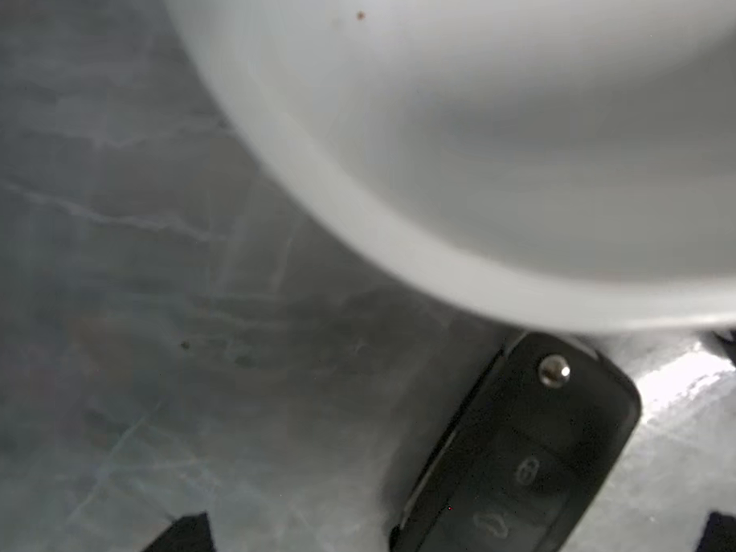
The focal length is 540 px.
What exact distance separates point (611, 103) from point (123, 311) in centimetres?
12.1

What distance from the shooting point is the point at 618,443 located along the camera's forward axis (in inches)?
4.43

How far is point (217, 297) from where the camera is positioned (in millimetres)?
136

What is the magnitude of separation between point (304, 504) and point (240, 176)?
7.7 cm

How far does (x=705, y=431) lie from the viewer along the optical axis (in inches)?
4.84

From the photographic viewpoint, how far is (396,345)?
131 millimetres

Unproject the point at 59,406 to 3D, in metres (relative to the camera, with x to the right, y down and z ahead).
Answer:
(-0.072, 0.029, 0.148)

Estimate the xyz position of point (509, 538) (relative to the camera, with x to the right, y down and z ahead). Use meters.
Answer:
(0.032, 0.054, 0.119)

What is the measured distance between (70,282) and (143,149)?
0.034m

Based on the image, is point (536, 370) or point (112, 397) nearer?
point (536, 370)

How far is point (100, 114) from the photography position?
0.132 meters

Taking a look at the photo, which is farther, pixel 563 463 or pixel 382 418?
pixel 382 418

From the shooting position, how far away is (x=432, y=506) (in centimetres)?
12.1

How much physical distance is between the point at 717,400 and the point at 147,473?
0.463 feet

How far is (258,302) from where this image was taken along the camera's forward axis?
0.135 m

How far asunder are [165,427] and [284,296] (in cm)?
4.3

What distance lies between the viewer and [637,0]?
4.09 inches

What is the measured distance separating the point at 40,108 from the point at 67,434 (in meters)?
0.072

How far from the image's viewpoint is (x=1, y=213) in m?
0.140

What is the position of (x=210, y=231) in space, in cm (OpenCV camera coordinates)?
(-3.5, -1.0, 13.3)

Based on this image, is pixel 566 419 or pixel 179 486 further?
pixel 179 486
